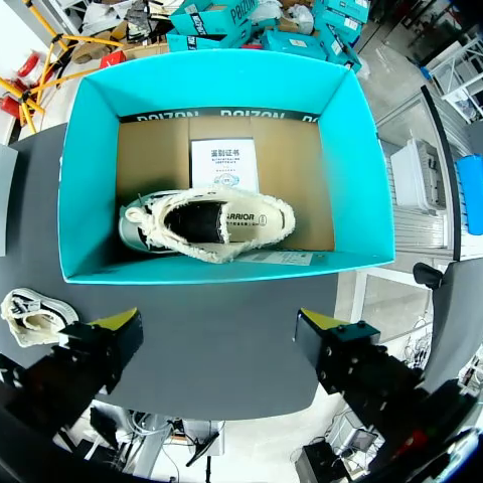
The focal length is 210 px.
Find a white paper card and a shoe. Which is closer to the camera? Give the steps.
White paper card: at (222, 161), depth ≈ 34.6 cm
Shoe: at (213, 223), depth ≈ 26.4 cm
Compare the depths: 26.4 < 34.6
Answer: shoe
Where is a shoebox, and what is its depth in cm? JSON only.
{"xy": [133, 131], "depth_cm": 34.0}
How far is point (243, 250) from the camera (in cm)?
26.6
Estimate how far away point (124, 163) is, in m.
0.341
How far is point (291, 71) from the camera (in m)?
0.222
